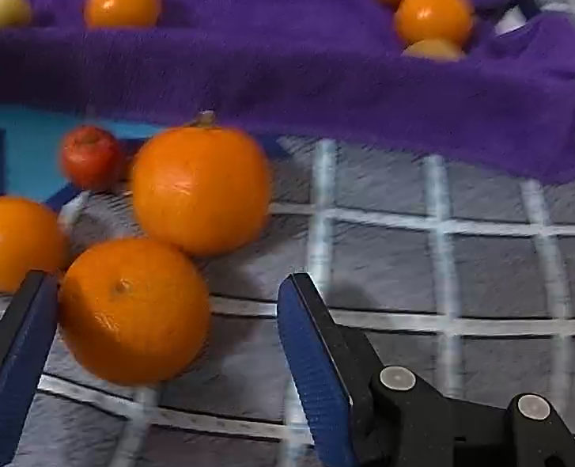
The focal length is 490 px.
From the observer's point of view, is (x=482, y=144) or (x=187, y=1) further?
(x=187, y=1)

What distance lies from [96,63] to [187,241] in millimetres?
80

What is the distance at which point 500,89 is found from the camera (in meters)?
0.16

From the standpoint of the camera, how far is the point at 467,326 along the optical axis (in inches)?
5.72

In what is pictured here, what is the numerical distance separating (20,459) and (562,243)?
191 mm

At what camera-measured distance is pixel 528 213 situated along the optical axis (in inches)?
6.73

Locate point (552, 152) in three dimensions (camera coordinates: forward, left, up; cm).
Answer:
(17.2, -10.7, 2.7)

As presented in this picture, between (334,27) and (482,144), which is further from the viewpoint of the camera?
(334,27)

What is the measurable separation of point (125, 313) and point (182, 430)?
3.8 cm

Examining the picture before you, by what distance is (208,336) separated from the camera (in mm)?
139

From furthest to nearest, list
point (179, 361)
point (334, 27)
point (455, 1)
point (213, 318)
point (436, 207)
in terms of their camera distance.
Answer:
point (334, 27) > point (455, 1) > point (436, 207) > point (213, 318) > point (179, 361)

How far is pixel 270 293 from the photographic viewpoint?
0.484 ft

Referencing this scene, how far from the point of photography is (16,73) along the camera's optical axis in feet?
0.53

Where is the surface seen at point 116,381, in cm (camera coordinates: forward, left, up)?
(11.6, 4.2, -3.9)

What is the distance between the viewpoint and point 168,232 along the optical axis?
0.13m

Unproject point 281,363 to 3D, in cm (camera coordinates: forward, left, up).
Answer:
(13.6, 0.1, -3.7)

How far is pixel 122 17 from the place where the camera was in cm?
17.8

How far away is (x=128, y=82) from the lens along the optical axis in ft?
0.54

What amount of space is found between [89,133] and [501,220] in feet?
0.49

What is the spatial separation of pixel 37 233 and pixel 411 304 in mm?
115

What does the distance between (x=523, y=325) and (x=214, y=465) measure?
103 mm

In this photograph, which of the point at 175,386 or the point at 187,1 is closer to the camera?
the point at 175,386

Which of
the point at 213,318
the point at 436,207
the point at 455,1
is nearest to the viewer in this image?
the point at 213,318
